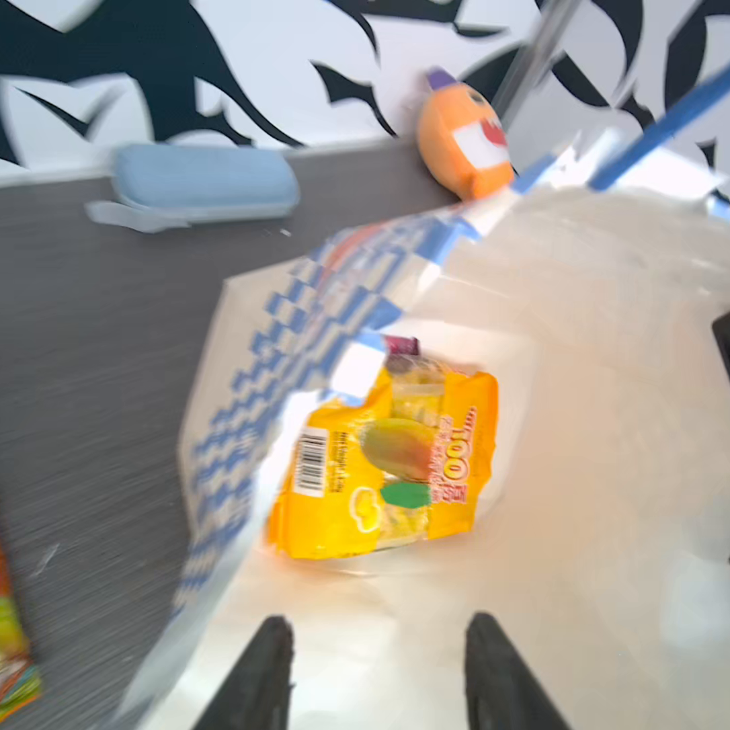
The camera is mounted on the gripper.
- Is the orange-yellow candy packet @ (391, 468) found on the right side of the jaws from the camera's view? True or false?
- True.
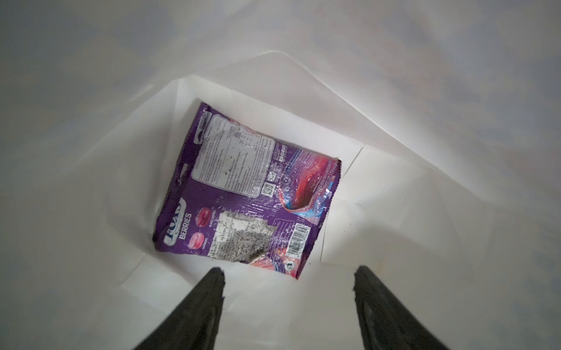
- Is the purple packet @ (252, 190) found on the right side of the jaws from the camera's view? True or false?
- False.
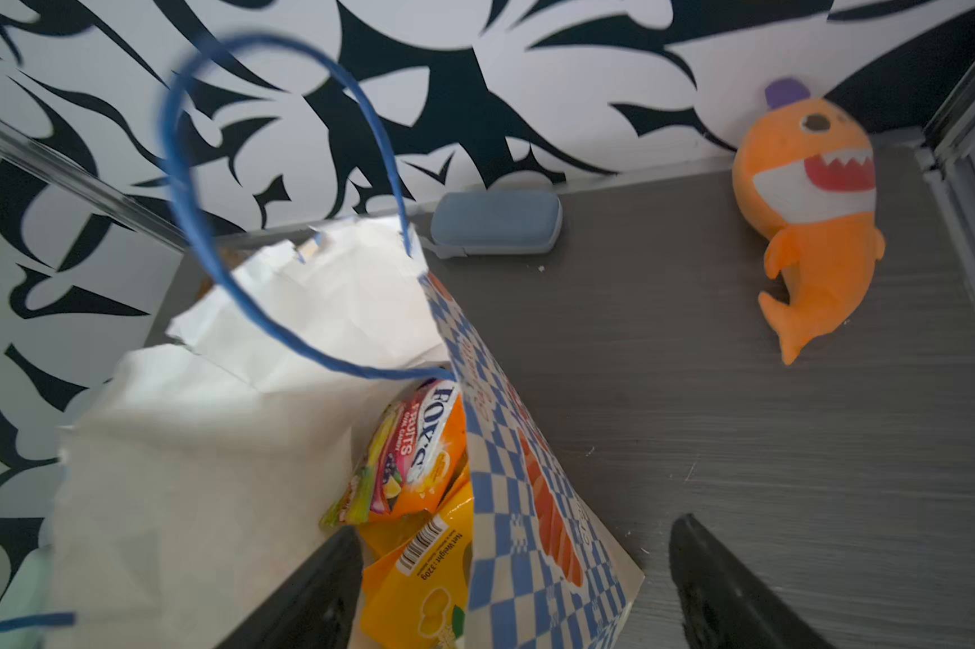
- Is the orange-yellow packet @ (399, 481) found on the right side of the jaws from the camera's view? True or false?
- False.
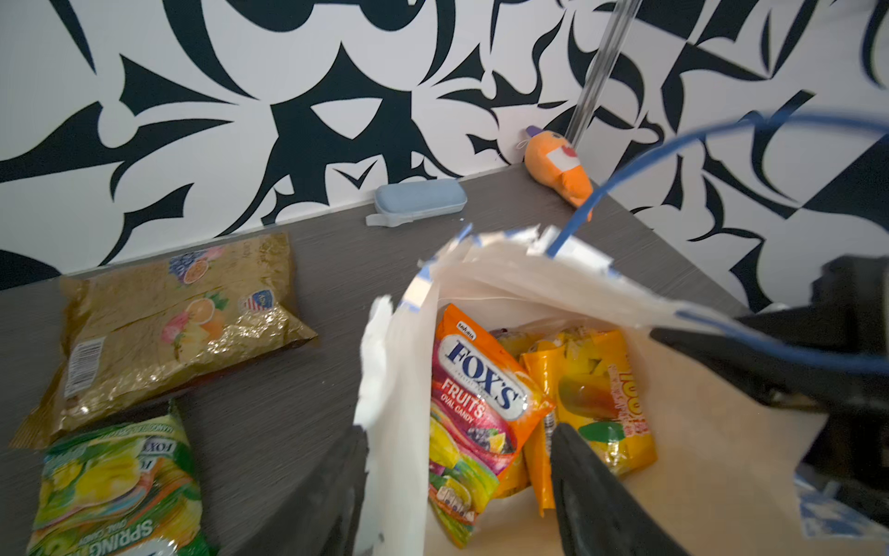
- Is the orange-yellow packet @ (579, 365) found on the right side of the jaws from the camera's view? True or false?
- True.
